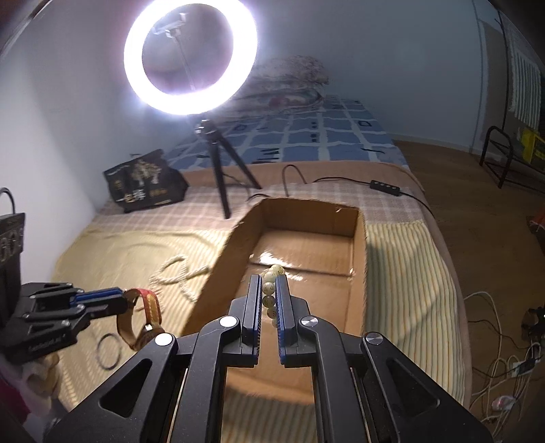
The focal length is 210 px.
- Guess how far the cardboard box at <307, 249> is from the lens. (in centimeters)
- 31.9 centimeters
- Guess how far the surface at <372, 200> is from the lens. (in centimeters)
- 38.4 centimeters
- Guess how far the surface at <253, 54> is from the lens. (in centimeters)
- 24.4 centimeters
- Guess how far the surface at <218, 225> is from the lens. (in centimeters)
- 41.0 centimeters
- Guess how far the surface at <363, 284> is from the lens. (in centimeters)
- 20.2 centimeters
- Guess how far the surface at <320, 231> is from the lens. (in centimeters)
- 33.6 centimeters
